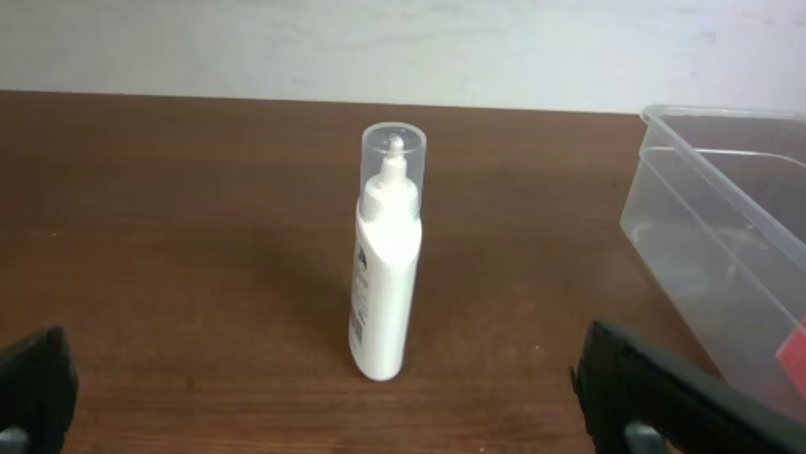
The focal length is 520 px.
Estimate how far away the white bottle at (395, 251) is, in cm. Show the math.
True size ≈ 3.1 cm
Endpoints: (355, 249), (419, 253)
Apparent size = √((419 - 355)² + (253 - 249)²) = 64 px
Depth = focal length × true size / apparent size = 520 × 3.1 / 64 = 25.2 cm
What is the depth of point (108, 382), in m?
0.283
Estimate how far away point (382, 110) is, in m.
0.608
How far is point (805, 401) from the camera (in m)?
0.243
